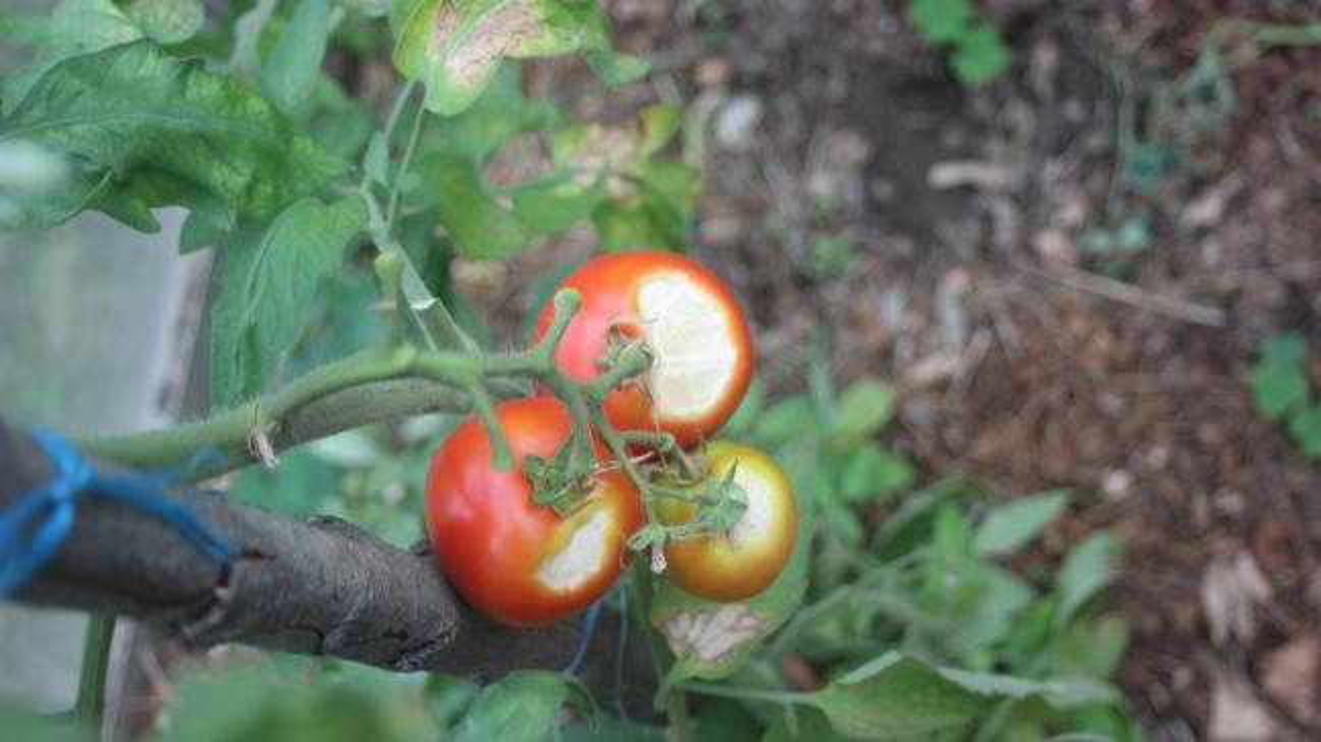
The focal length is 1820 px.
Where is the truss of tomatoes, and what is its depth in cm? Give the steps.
Location: (602, 524)
Opposite edges: (484, 610), (736, 300)
Size in pixels = sqrt((736 - 484)^2 + (610 - 300)^2) = 400 px
True size ≈ 11.5 cm
Depth = focal length * true size / size in pixels = 1820 * 11.5 / 400 = 52.3 cm
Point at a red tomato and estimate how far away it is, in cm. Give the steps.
Location: (524, 531)
Opposite edges: (453, 433), (590, 602)
Size in pixels = sqrt((590 - 453)^2 + (602 - 433)^2) = 218 px
True size ≈ 6.0 cm
Depth = focal length * true size / size in pixels = 1820 * 6.0 / 218 = 50.1 cm
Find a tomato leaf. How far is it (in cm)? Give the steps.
Location: (736, 620)
Opposite edges: (665, 685), (814, 518)
Size in pixels = sqrt((814 - 665)^2 + (685 - 518)^2) = 224 px
True size ≈ 7.2 cm
Depth = focal length * true size / size in pixels = 1820 * 7.2 / 224 = 58.5 cm
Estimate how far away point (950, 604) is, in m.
0.78
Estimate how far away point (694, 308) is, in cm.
53.9
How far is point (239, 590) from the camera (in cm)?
43.3
